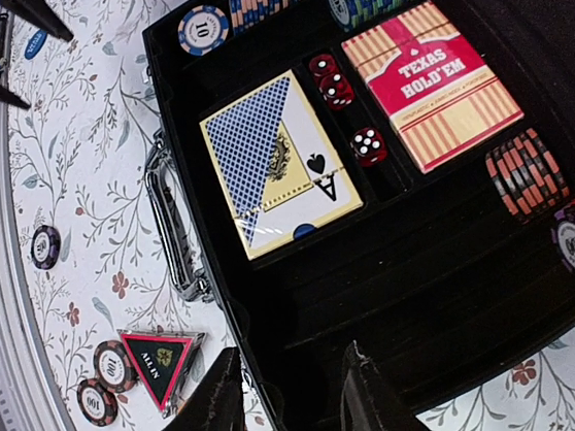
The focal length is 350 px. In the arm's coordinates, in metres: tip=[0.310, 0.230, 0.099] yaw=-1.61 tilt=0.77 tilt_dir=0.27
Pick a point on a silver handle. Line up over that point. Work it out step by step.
Silver handle: pixel (172, 242)
Spot straight below the gripper: (331, 329)
Gap right in the image ~ -0.101 m
Gap up in the image ~ 0.048 m
Image right, in the arm's axes = (cos(yaw), sin(yaw)) = (cos(-1.61), sin(-1.61)) = (-0.039, -0.999)
Image up, in the arm's axes = (-sin(yaw), cos(yaw)) = (0.999, -0.039)
Move = gap right * image right + gap up * image up = -0.101 * (-0.039, -0.999) + 0.048 * (0.999, -0.039) = (0.052, 0.099) m
Goal = tip + move = (0.310, 0.230) + (0.052, 0.099) = (0.362, 0.329) m
Distance to move = sqrt(0.052**2 + 0.099**2) = 0.112 m
Already lined up (within 0.02 m)? 0.112 >= 0.02, so no
